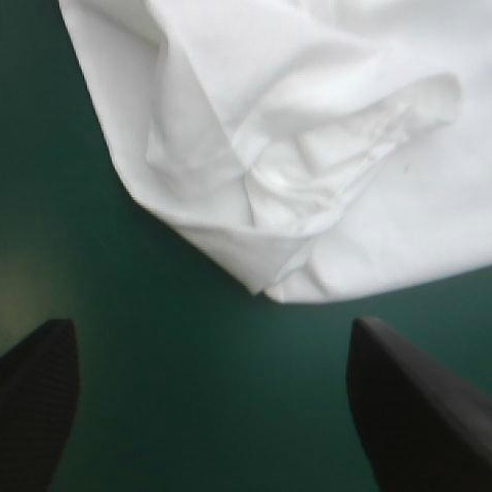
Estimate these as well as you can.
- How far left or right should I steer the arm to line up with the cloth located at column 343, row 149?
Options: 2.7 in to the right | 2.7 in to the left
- 2.7 in to the right
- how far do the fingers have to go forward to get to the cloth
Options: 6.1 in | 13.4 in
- 6.1 in
